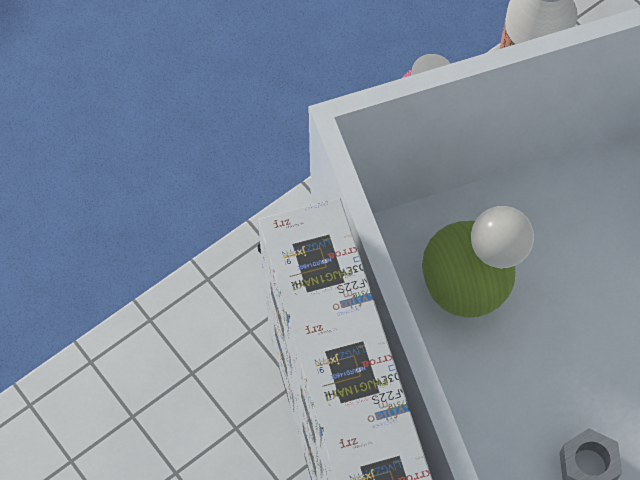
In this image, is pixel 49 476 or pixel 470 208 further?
pixel 470 208

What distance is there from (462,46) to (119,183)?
561 millimetres

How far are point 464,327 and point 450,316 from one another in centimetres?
1.3

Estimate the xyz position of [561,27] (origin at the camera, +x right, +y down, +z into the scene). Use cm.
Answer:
(17.5, -15.4, 103.7)

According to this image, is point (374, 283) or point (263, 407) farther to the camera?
point (263, 407)

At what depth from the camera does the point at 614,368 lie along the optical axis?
104.8 centimetres

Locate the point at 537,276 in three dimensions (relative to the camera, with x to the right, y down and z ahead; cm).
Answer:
(16.4, 2.8, 107.9)

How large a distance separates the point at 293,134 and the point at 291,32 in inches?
7.05

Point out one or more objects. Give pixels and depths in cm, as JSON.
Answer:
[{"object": "ball", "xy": [502, 237], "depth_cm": 97.3}]

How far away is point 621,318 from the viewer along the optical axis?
1.065 meters

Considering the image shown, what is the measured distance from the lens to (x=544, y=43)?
0.970m

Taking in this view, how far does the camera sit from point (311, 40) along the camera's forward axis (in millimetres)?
2187

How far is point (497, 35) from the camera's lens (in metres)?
2.189

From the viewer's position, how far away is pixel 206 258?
1092 mm

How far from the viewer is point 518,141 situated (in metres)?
1.075

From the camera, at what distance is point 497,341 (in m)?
1.057

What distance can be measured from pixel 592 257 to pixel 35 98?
4.120ft

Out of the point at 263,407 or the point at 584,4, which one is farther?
the point at 584,4
